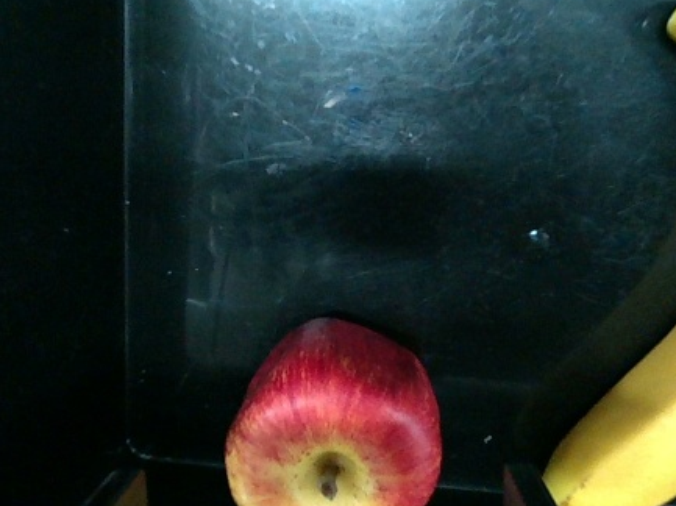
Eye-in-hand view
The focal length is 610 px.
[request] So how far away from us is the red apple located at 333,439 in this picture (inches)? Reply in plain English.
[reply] I'd estimate 6.8 inches.
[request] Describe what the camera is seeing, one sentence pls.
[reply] A red and yellow apple sits at the bottom of the view in a scuffed black bin, with part of a yellow banana-like object at the lower right and a bit of something yellow in the top right corner.
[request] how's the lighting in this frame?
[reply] Dim, with glare at the top
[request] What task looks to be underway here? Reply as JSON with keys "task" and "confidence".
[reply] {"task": "picking fruit from a dark bin", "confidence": "medium"}
